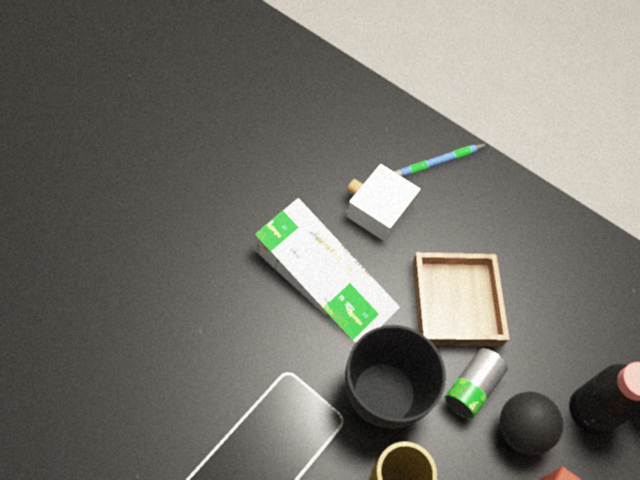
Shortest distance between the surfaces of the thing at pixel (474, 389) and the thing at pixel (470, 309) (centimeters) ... 1.0
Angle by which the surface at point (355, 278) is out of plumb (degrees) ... 76
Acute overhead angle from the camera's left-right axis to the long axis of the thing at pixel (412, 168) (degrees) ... 24
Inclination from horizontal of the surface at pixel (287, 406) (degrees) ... 0
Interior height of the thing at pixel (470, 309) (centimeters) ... 1.6
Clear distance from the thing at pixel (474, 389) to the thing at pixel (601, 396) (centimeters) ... 6.9
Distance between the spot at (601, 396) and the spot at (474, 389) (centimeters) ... 11.1
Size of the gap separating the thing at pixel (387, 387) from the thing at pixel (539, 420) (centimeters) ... 6.5
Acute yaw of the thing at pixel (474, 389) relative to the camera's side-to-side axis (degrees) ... 51
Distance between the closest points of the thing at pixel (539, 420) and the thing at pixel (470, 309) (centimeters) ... 5.7
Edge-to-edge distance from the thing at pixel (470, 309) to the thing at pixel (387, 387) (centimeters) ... 2.4
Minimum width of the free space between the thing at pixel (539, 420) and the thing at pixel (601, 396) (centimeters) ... 2.6
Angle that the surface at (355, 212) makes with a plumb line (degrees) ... 1
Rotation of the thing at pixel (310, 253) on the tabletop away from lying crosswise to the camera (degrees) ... 44
